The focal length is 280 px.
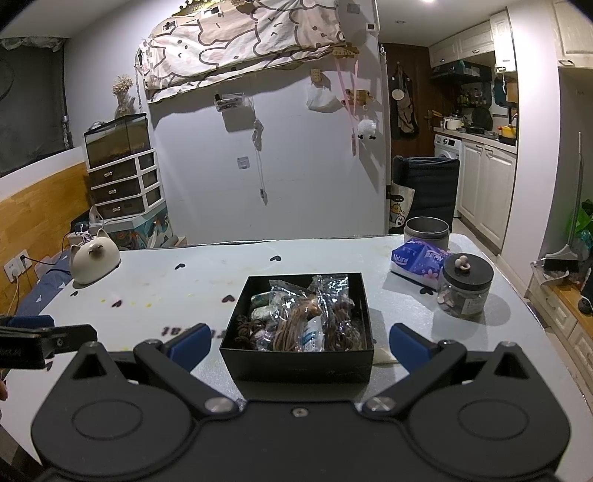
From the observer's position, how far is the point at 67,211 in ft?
3.656

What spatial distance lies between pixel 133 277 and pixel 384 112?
1.176m

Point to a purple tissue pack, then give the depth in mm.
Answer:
(416, 261), 518 mm

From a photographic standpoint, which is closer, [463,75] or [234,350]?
[234,350]

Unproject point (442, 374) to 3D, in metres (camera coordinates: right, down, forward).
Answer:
(0.039, 0.032, 0.065)

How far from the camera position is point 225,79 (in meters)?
1.005

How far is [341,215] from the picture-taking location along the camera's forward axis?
4.416ft

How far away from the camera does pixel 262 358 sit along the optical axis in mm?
332

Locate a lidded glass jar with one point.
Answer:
[464,287]

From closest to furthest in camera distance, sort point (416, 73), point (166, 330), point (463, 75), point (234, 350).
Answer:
1. point (234, 350)
2. point (166, 330)
3. point (463, 75)
4. point (416, 73)

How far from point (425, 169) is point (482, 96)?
6.721 ft

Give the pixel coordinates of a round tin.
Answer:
(426, 230)

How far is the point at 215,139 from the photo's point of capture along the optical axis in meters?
1.196

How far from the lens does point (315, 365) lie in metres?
0.332

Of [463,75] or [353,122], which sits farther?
[463,75]

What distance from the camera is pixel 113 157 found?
103.9cm

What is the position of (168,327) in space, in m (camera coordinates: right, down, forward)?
(-0.259, 0.135, 0.477)

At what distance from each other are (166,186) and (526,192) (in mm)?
2215

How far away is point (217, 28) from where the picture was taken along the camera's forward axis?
89.1 cm

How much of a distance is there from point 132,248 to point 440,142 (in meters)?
3.038

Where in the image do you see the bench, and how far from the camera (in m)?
(155, 281), 0.627 m
